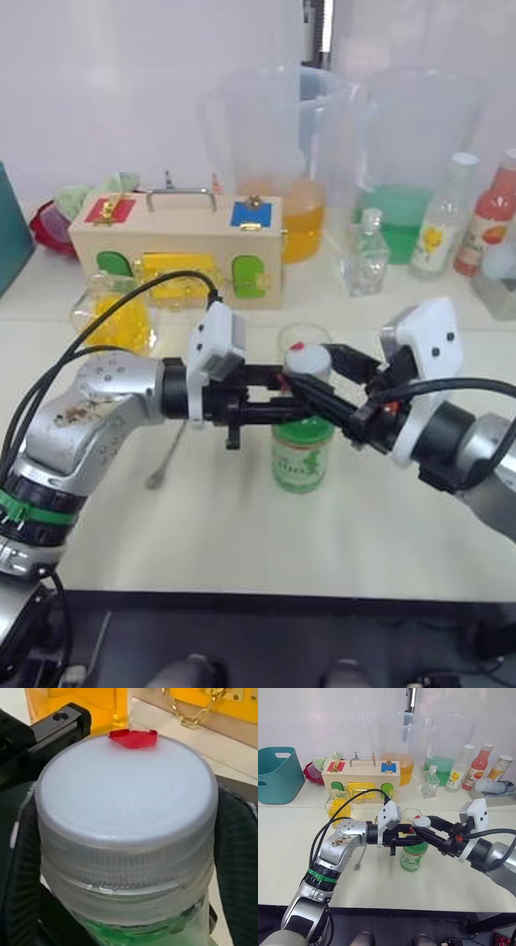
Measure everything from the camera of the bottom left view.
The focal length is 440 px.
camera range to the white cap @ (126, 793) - 8.8 cm
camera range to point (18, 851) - 7.0 cm
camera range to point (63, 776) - 9.3 cm
